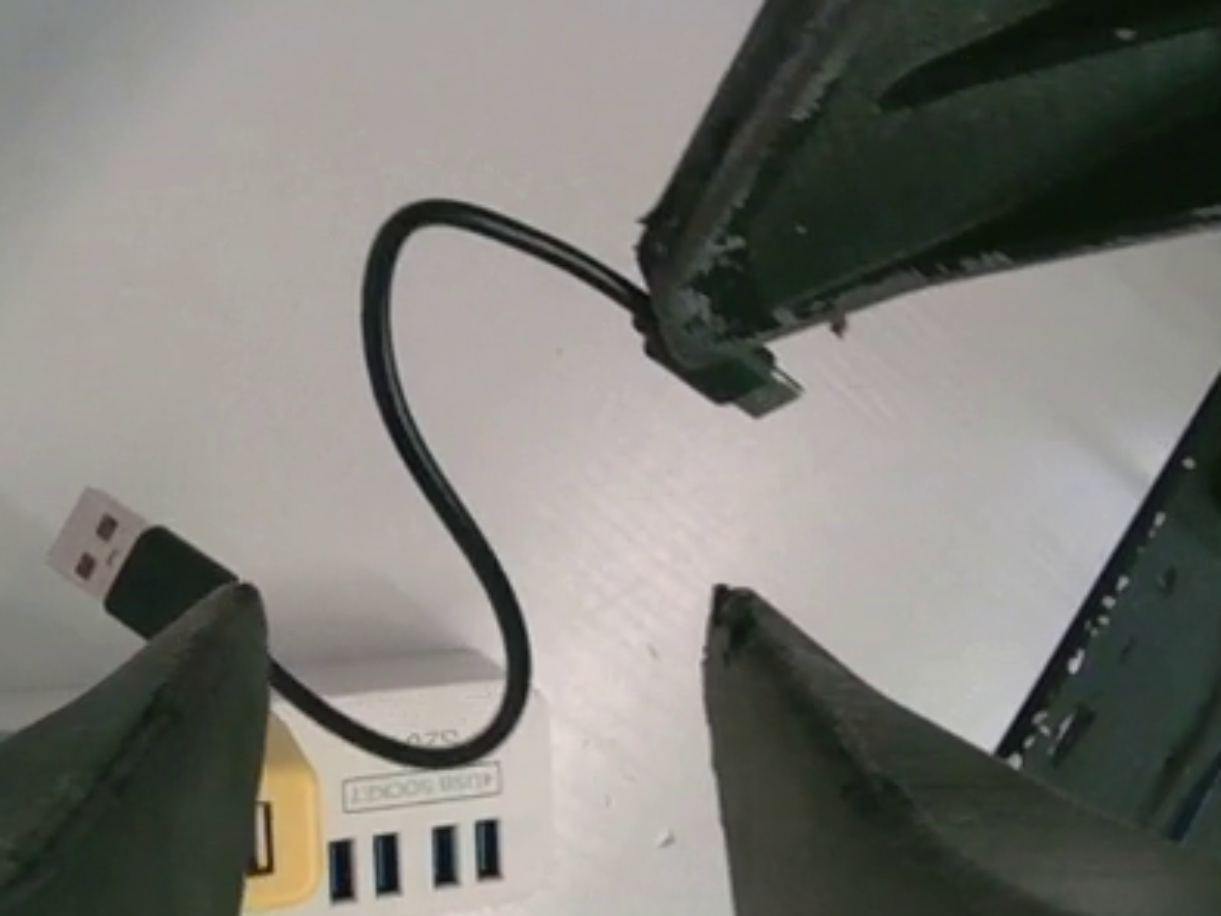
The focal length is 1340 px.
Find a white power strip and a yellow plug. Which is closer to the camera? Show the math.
White power strip: pixel (396, 843), depth ≈ 27.3 cm
Yellow plug: pixel (293, 858), depth ≈ 22.1 cm
Depths: 22.1 < 27.3
Closer: yellow plug
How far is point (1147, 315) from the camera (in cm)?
37.2
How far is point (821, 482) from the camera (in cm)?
33.8
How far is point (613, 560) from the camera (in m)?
0.32
